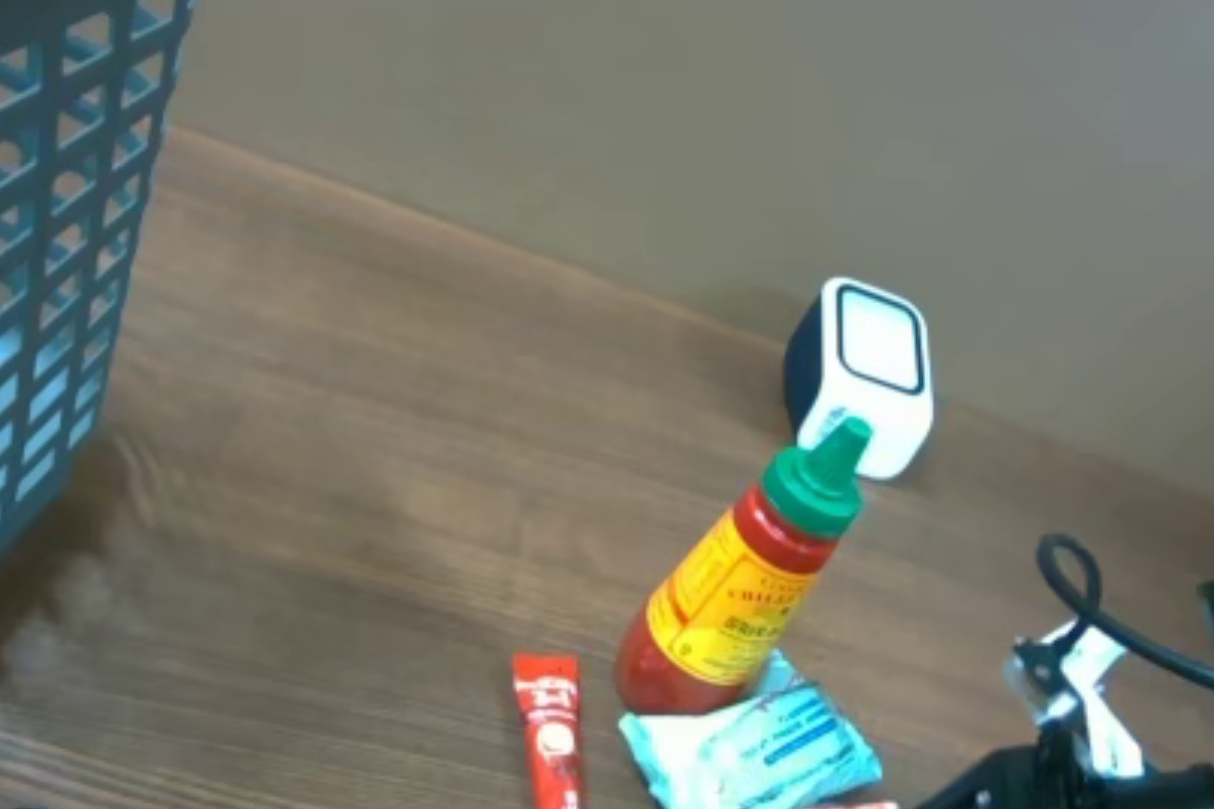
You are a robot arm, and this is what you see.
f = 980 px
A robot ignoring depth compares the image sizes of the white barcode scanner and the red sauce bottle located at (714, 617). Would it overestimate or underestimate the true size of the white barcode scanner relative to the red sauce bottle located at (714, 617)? underestimate
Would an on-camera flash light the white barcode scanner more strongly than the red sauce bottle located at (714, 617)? no
